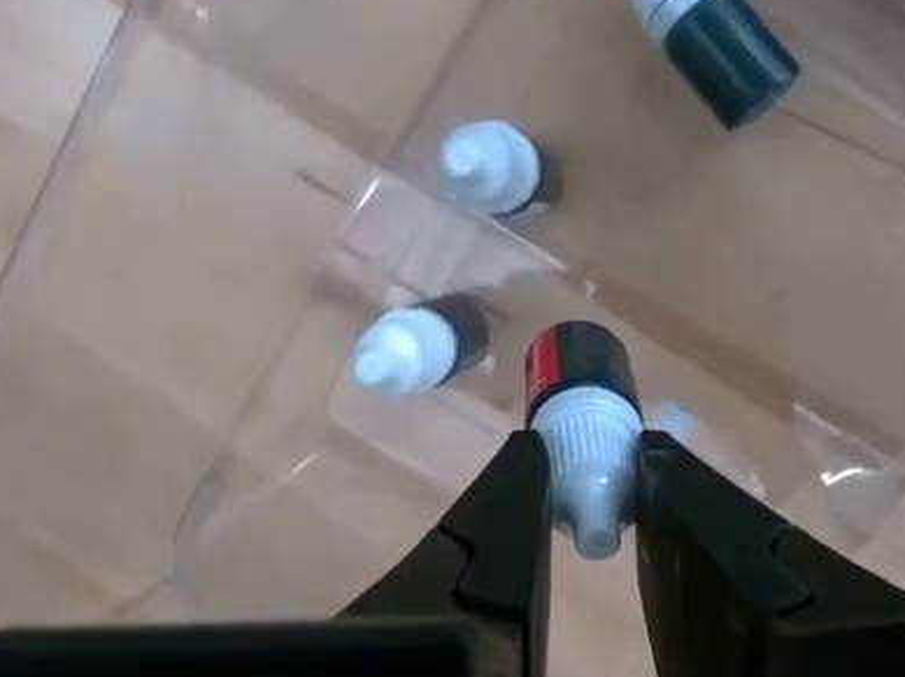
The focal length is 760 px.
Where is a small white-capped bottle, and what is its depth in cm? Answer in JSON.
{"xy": [499, 182], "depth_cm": 14.3}
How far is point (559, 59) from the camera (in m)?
0.176
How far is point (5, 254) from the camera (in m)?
0.215
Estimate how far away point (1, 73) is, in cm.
20.7
